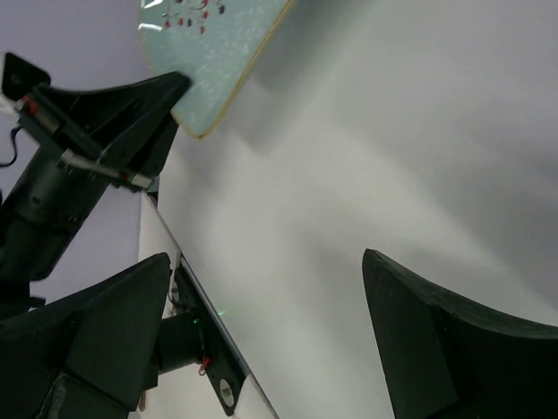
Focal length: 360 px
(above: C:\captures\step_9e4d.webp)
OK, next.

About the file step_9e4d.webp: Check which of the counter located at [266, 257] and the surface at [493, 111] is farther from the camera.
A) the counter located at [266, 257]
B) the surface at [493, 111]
A
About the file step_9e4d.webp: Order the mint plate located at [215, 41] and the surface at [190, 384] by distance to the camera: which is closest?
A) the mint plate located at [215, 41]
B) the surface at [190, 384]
A
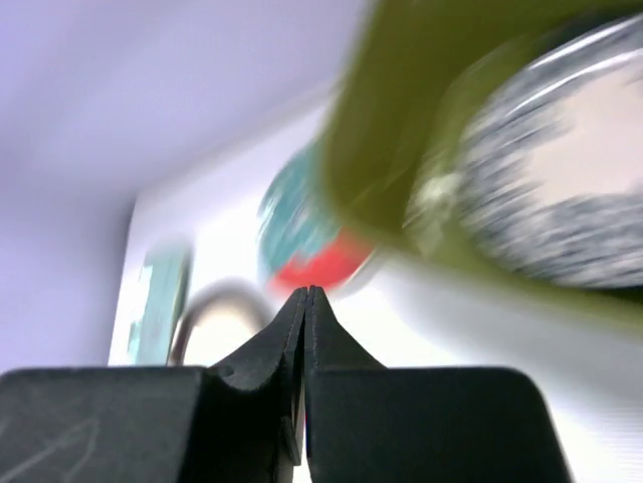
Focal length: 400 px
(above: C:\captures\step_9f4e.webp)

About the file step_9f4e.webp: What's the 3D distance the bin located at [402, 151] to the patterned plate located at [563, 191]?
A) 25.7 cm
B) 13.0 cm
B
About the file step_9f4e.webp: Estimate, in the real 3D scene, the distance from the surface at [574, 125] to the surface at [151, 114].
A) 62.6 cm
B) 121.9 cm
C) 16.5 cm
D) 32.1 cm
A
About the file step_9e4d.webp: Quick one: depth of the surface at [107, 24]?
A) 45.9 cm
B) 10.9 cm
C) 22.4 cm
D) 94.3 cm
A
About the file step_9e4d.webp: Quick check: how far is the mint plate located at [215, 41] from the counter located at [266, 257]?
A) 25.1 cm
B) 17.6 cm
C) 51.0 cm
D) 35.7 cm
B
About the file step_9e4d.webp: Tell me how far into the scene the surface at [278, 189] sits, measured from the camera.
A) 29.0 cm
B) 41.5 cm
A
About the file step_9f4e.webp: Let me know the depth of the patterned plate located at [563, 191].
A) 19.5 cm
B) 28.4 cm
B
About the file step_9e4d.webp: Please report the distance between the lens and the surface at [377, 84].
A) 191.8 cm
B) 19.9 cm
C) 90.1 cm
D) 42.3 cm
B
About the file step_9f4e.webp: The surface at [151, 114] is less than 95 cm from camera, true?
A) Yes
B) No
A
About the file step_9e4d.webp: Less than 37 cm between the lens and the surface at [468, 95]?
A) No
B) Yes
B
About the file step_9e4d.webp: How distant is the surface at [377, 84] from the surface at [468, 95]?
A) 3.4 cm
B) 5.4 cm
B
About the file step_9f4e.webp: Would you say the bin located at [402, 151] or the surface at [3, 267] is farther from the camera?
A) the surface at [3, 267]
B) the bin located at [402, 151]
A
